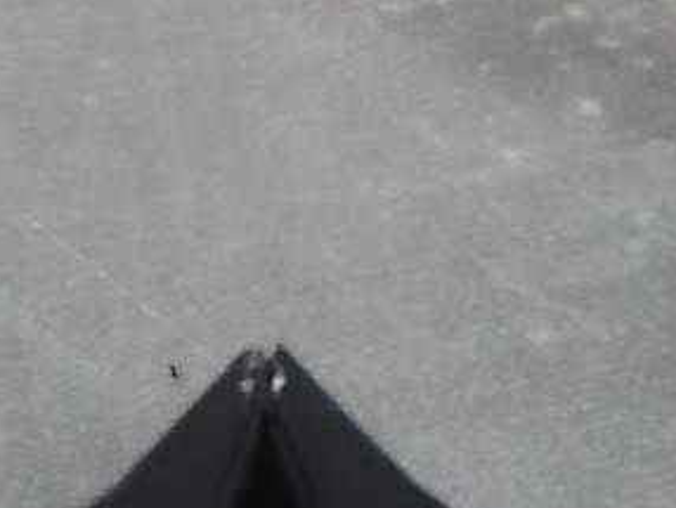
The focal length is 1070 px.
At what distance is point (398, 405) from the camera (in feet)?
0.880

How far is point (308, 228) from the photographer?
1.044 feet

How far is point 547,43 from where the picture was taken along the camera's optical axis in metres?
0.396

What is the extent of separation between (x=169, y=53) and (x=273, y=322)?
0.148 meters

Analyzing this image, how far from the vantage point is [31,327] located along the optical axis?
0.288 m

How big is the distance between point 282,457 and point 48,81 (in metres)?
0.305

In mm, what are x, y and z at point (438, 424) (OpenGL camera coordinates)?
(24, -41, -264)

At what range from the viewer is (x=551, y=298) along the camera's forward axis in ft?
0.970

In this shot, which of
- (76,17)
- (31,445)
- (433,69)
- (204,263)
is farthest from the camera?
(76,17)

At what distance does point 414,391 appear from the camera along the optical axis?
10.69 inches

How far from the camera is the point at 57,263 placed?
1.006 ft

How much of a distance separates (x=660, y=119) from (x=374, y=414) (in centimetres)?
15.9

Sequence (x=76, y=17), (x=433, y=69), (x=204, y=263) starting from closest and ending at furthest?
(x=204, y=263), (x=433, y=69), (x=76, y=17)

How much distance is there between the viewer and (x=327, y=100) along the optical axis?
1.213ft

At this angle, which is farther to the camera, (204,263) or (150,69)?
(150,69)

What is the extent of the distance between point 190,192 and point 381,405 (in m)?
0.101

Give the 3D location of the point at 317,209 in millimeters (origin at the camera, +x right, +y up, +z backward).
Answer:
(-6, 14, -325)

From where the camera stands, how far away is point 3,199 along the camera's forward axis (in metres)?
0.328

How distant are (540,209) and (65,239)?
14.2cm

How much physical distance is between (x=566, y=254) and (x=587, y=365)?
0.042m

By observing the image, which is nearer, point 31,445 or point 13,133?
point 31,445

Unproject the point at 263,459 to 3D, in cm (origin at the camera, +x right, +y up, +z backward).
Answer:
(-0.8, -2.1, -11.3)

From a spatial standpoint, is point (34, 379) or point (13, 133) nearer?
point (34, 379)
